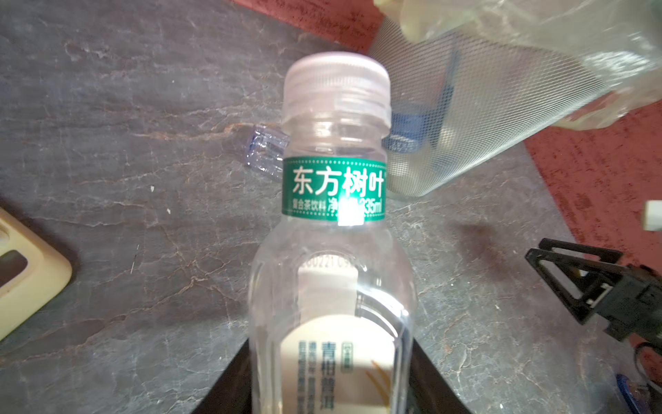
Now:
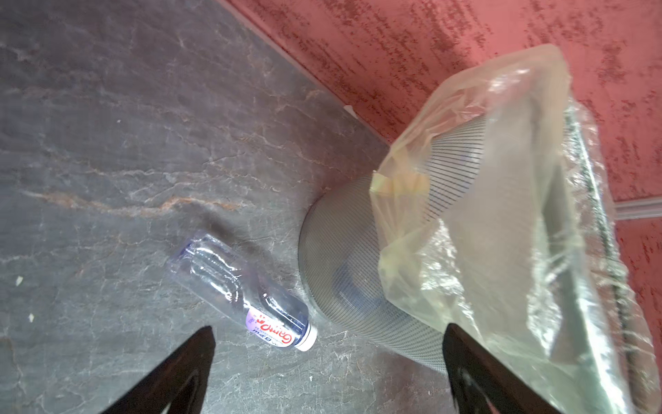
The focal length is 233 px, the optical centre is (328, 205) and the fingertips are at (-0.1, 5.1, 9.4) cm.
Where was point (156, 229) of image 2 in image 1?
[226, 146]
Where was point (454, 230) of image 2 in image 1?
out of view
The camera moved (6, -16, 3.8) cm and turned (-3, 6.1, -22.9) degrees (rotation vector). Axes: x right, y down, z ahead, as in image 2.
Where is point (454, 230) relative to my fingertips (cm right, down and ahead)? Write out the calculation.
Same point in image 1: out of view, so can't triangulate
Depth ≈ 12.9 cm
Right of the camera = (x - centre x) * depth / focal length = (454 - 328) * 12.9 / 233 = 7.0 cm
Down from the camera = (y - centre y) * depth / focal length = (230 - 205) * 12.9 / 233 = 1.4 cm
From the fingertips = (right, down, depth) - fingertips = (7.0, 1.4, 12.9) - (-0.1, 5.1, 9.4) = (7.1, -3.7, 3.5) cm
Between the fingers? no
